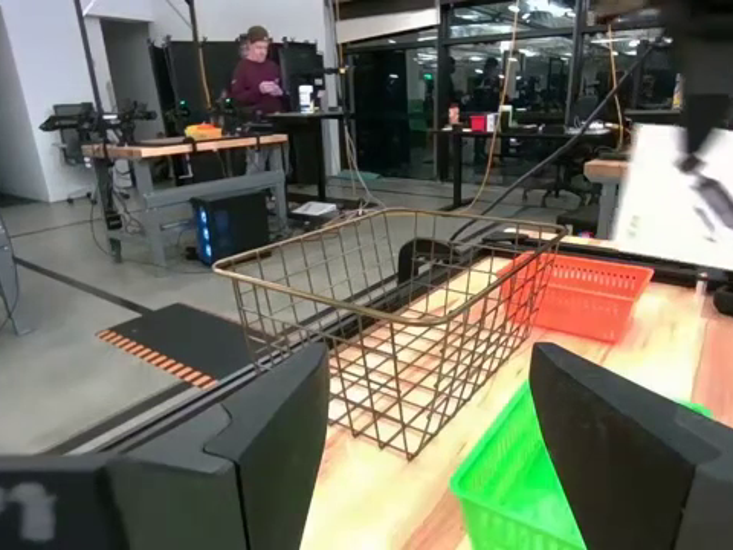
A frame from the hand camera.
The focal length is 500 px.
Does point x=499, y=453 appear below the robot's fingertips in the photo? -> yes
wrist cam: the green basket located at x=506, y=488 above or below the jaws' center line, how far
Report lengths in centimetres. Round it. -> down 18 cm
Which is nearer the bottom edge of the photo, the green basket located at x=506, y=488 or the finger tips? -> the green basket located at x=506, y=488
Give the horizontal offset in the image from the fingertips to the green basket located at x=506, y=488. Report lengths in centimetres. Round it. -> right 6 cm
